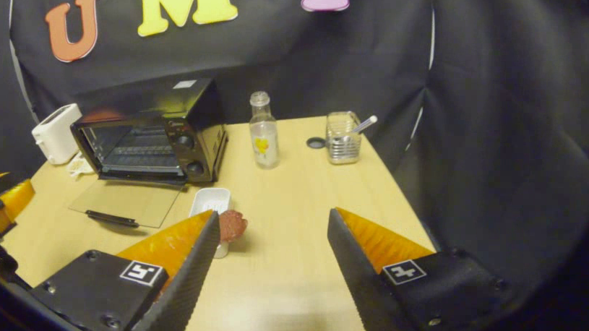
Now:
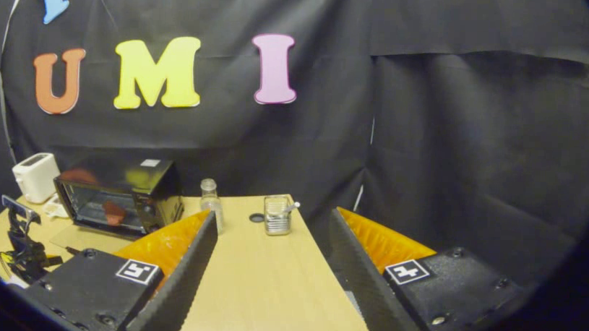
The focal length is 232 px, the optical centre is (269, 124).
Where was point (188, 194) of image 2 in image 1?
[232, 120]
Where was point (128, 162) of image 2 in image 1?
[158, 89]
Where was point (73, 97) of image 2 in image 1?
[92, 37]
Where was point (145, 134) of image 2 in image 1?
[177, 58]
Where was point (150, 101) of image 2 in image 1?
[180, 21]
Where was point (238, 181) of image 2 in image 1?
[289, 99]
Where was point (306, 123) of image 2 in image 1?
[361, 35]
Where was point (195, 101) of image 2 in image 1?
[232, 14]
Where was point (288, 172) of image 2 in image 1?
[345, 87]
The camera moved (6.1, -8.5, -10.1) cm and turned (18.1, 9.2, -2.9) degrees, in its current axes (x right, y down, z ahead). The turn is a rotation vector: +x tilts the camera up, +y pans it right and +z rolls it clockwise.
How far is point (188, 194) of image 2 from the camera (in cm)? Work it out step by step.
In image 1: (232, 120)
Lens distortion: too large to triangulate
Depth by eye: about 88.6 cm
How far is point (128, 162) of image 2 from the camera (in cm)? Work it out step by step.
In image 1: (158, 89)
Lens distortion: too large to triangulate
Depth by eye: about 63.2 cm
